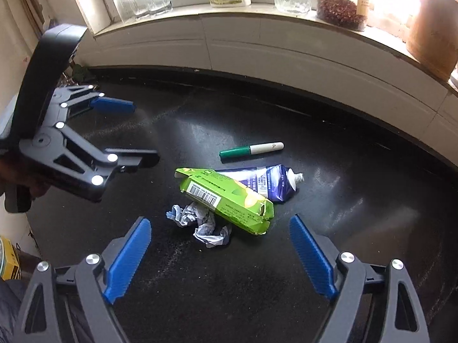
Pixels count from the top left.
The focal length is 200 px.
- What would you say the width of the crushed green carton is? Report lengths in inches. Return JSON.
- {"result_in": 1.7}
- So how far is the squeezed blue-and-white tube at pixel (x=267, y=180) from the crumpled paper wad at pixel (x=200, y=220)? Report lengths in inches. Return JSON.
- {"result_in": 4.1}
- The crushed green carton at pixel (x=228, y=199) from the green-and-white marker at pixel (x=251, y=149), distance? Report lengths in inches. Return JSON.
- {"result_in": 4.3}
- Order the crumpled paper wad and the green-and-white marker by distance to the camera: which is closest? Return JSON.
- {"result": "crumpled paper wad"}
